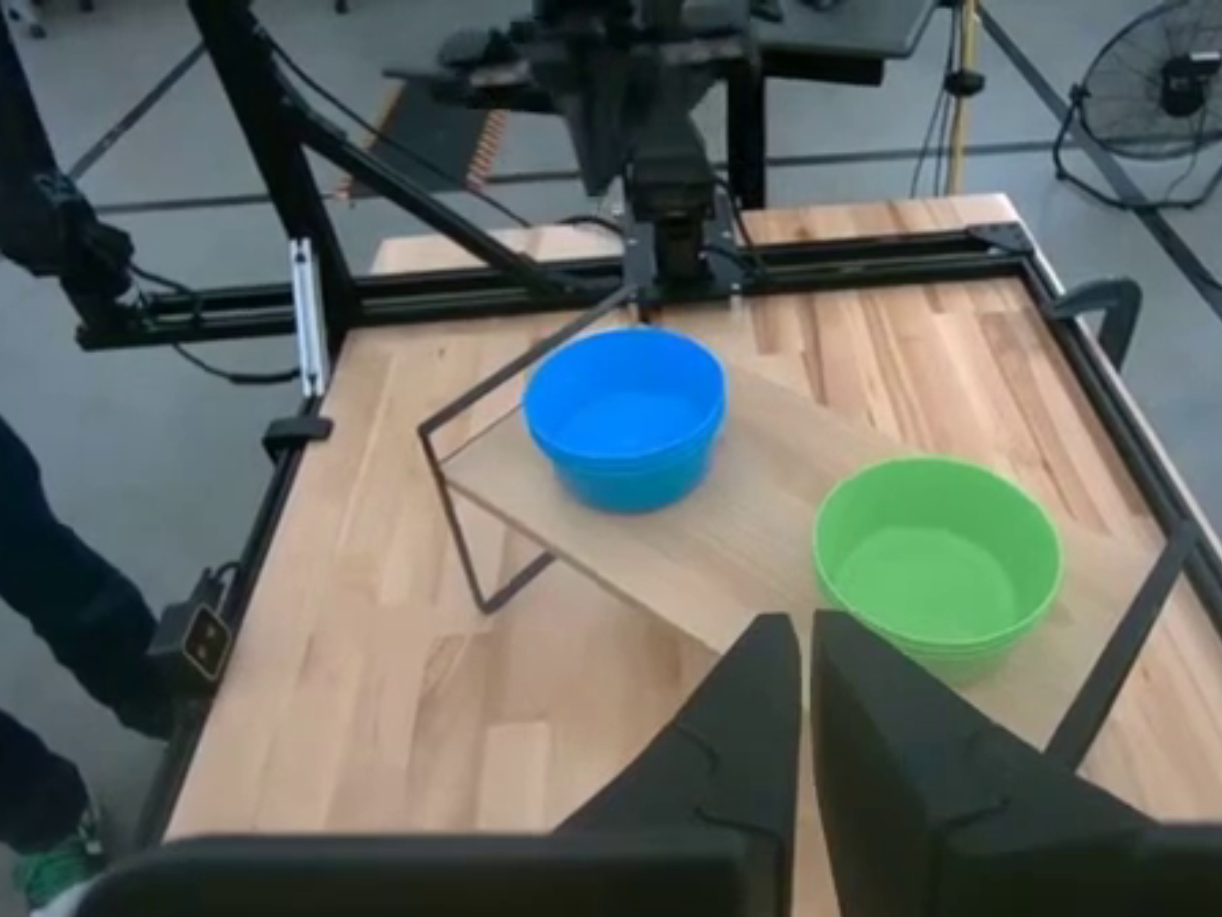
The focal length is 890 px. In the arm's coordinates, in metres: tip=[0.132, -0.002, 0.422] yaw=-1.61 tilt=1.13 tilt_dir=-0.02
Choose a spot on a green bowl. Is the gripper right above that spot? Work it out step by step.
Green bowl: at (936, 544)
Spot straight below the gripper: below the image
Gap right in the image ≈ 0.092 m
Gap up in the image ≈ 0.255 m
Image right, in the arm's axes = (cos(yaw), sin(yaw)) = (cos(-1.61), sin(-1.61)) = (-0.039, -0.999)
Image up, in the arm's axes = (-sin(yaw), cos(yaw)) = (0.999, -0.039)
Move = gap right × image right + gap up × image up = 0.092 × (-0.039, -0.999) + 0.255 × (0.999, -0.039) = (0.251, -0.102) m
Goal = tip + move = (0.132, -0.002) + (0.251, -0.102) = (0.383, -0.104) m
Length of the move = √(0.251² + (-0.102)²) = 0.271 m
Lined up (within 0.02 m)? 0.271 ≥ 0.02, so no
